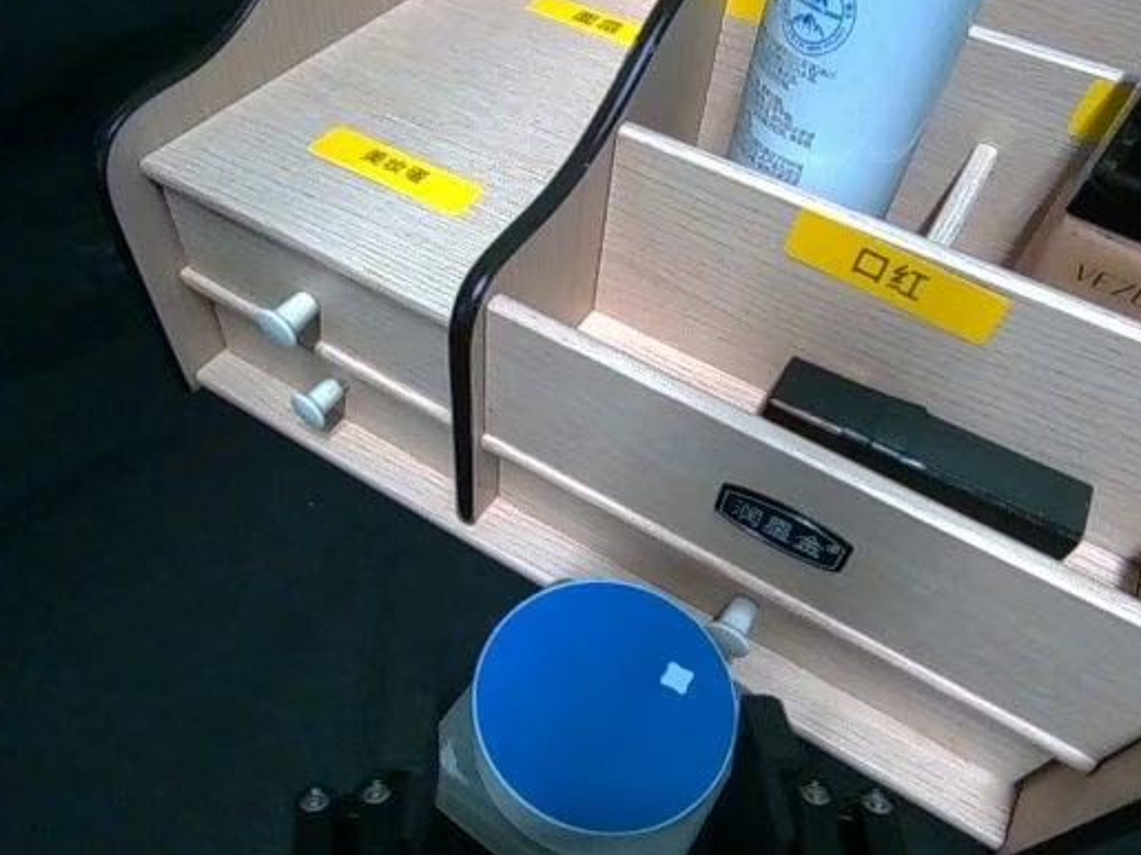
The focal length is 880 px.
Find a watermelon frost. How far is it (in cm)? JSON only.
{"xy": [605, 714], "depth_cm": 17.3}
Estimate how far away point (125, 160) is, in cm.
22.5
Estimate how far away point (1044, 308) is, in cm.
18.2
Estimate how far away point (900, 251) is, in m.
0.191
